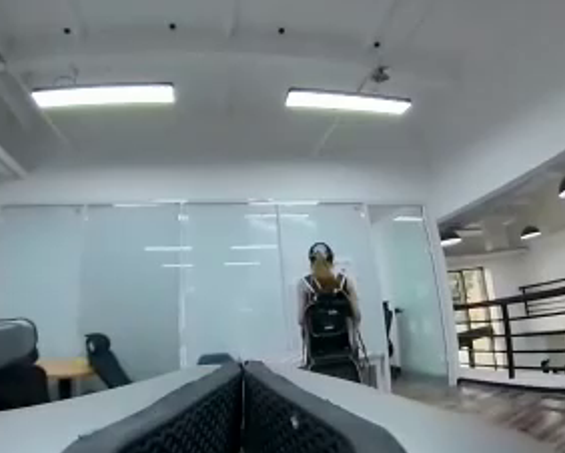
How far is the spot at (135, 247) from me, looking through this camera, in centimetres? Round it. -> 295 cm.
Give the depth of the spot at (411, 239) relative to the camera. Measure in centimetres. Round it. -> 388 cm.
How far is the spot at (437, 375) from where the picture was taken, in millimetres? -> 3543 mm.
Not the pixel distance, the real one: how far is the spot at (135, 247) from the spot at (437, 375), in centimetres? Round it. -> 398 cm.
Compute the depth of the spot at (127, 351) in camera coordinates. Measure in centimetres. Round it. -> 263 cm.
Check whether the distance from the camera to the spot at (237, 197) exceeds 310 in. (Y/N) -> N.
